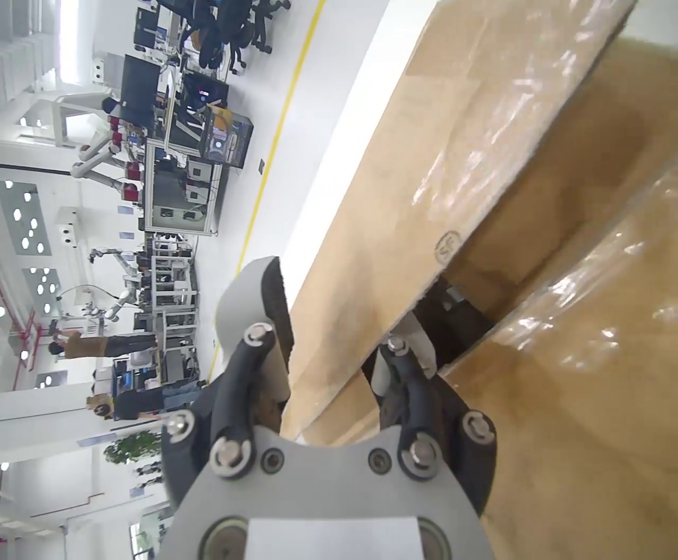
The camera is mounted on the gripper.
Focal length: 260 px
Pixel (200, 313) or pixel (96, 104), farther from camera?
Answer: Pixel (200, 313)
From where the camera stands, is pixel (115, 472) or pixel (475, 443) closer?
Answer: Pixel (475, 443)
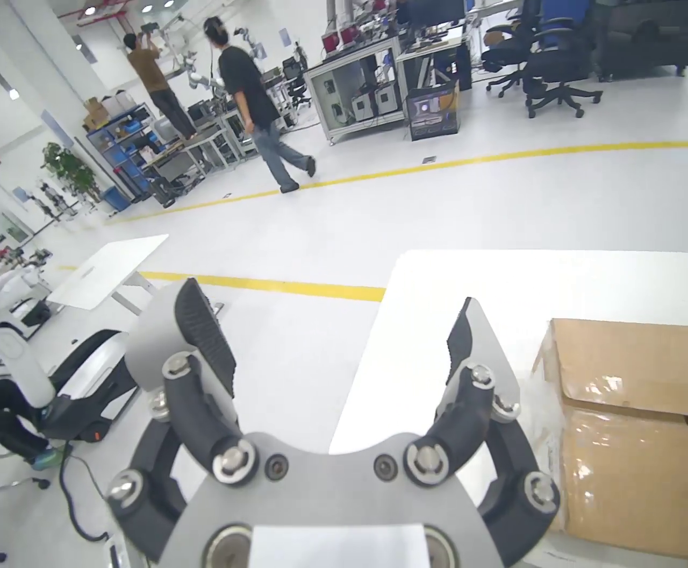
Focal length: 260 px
Pixel (427, 279) or pixel (377, 108), farther from camera?
Answer: Pixel (377, 108)
From where the camera stands, is pixel (160, 125) or pixel (494, 150) closer?
Answer: Pixel (494, 150)
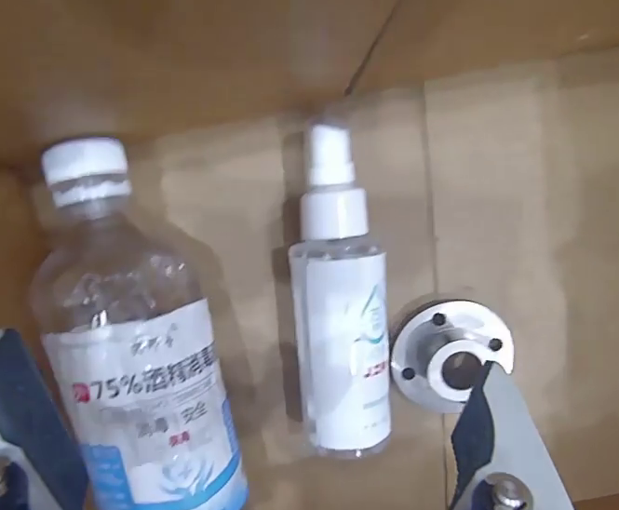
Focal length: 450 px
Pixel (361, 124) or pixel (14, 375), farther from camera?
Answer: Pixel (361, 124)
From where the camera stands, is pixel (379, 44) or pixel (279, 506) closer?
Answer: Pixel (379, 44)
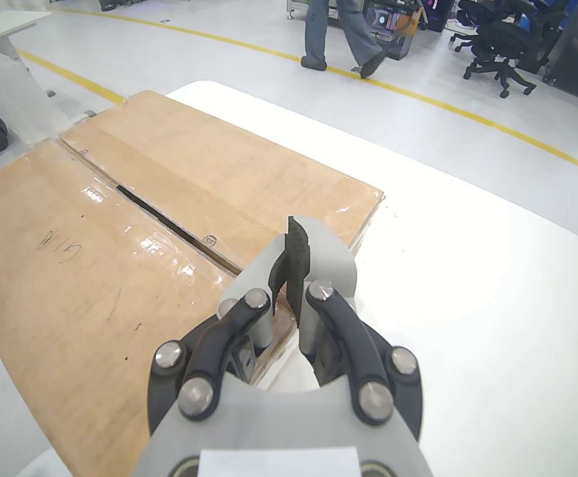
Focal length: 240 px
Pixel (368, 261) or pixel (391, 365), farther from camera?
Answer: Pixel (368, 261)
From where the camera stands, is pixel (341, 115) or pixel (174, 190) closer?
Answer: Pixel (174, 190)
